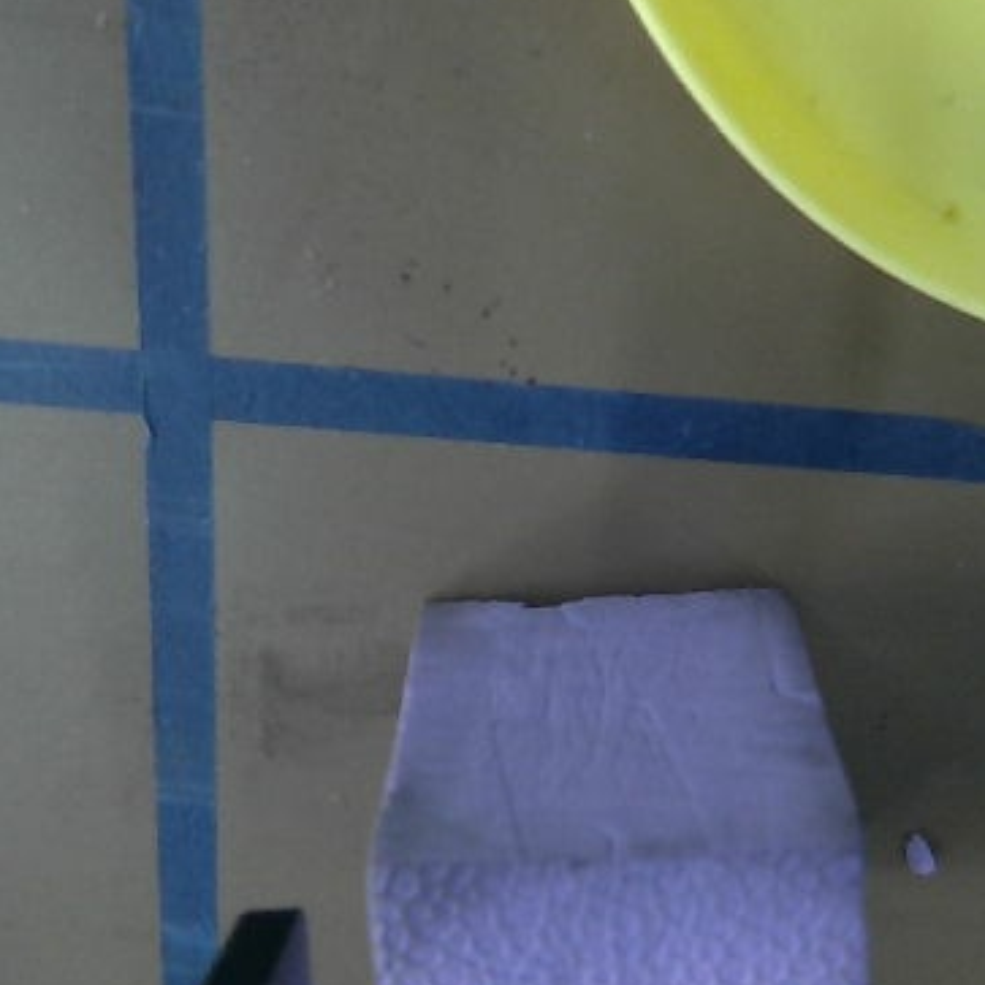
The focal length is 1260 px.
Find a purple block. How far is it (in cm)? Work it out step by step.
Pixel: (625, 866)
Edge pixels: (373, 849), (864, 849)
Span in the image = 864 - 373 = 491 px
True span: about 5.6 cm
Depth = focal length * true span / span in the image = 1260 * 5.6 / 491 = 14.4 cm
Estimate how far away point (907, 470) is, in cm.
19.1
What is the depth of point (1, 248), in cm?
17.7
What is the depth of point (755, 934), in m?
0.144
